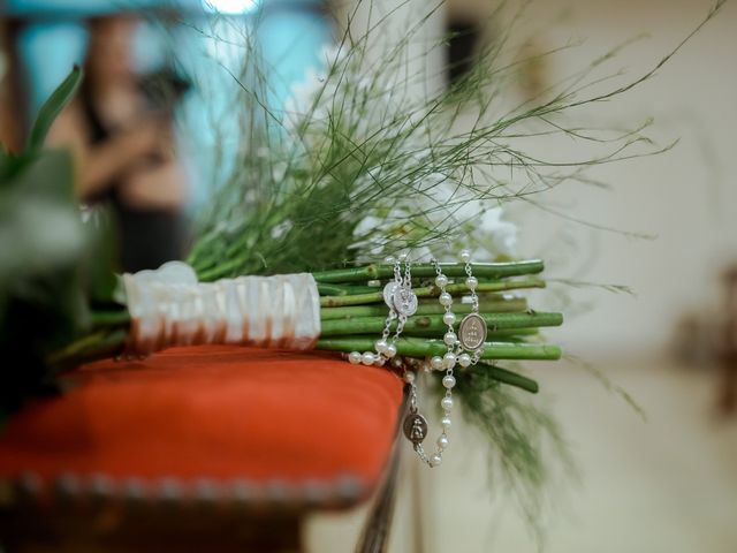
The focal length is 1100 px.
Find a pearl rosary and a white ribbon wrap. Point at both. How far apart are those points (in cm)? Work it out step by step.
Pearl rosary: pixel (451, 340), depth: about 57.0 cm
White ribbon wrap: pixel (220, 310), depth: about 51.5 cm
Gap across the image: about 11.4 cm
Depth gap = 57.0 - 51.5 = 5.5 cm
Distance = sqrt(gap across the image^2 + depth gap^2) = sqrt(11.4^2 + 5.5^2) = 12.7 cm
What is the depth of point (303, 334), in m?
0.55
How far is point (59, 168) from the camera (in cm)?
42.2
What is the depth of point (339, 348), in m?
0.57
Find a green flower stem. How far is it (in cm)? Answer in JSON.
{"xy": [440, 347], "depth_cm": 57.5}
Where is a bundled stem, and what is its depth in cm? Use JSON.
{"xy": [438, 323], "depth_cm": 57.6}
